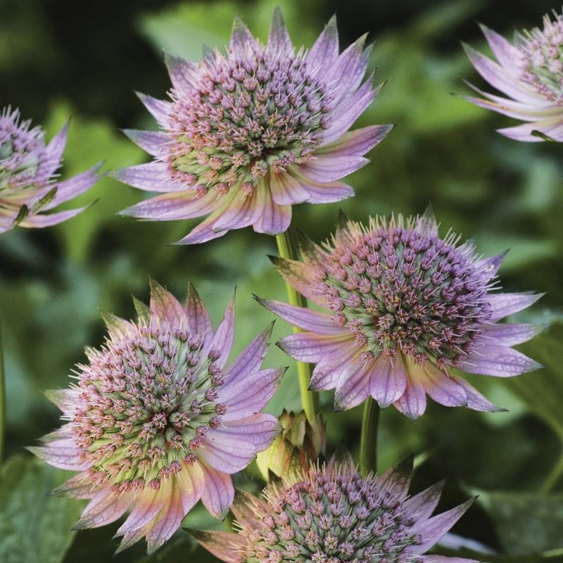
Depth to the flower head dome at (402, 317), please. Answer in a sentence.

The camera sees the flower head dome at (402, 317) at a depth of 17 cm.

4 cm of clearance, enough for the green and pink flower center at (405, 292)? (Y/N)

Y

Give an estimate of the overall length of the flower head dome at (402, 317). Answer in a sentence.

A ruler laid along the flower head dome at (402, 317) would read about 3 cm.

